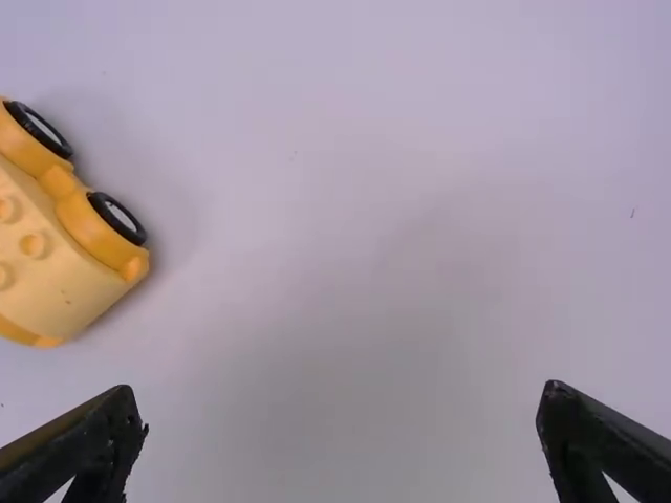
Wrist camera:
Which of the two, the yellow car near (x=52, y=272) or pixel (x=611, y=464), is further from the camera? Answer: It would be the yellow car near (x=52, y=272).
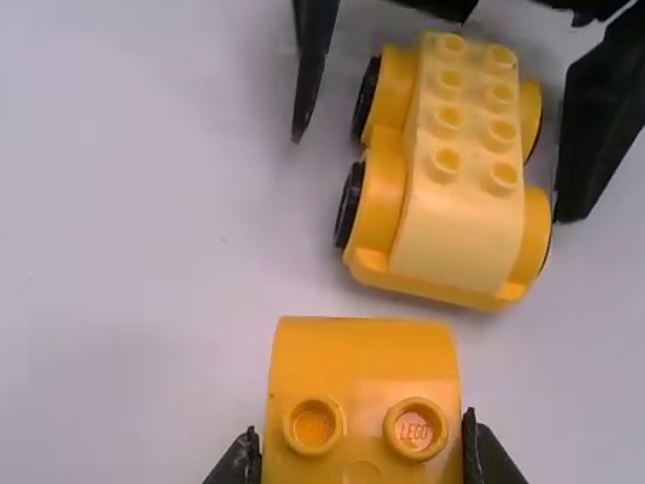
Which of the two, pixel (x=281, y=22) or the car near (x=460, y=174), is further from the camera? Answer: It would be pixel (x=281, y=22).
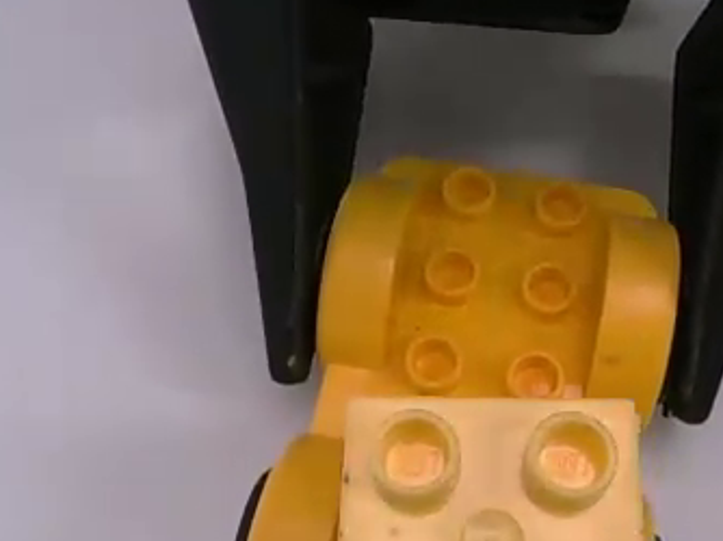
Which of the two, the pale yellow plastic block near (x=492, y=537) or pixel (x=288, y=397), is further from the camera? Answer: It would be pixel (x=288, y=397).
